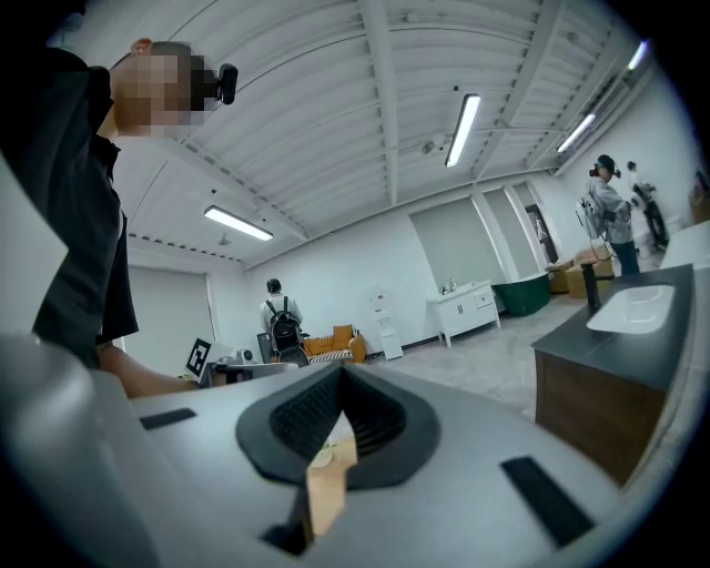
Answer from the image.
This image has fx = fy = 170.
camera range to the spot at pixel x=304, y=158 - 5.5 ft
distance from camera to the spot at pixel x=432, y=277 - 9.5 ft
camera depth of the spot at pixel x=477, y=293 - 7.3 ft
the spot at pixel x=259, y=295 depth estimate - 12.4 ft
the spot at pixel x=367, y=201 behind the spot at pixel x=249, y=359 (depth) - 8.9 ft
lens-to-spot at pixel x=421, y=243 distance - 10.0 ft
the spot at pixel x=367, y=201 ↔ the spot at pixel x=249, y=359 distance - 10.7 ft
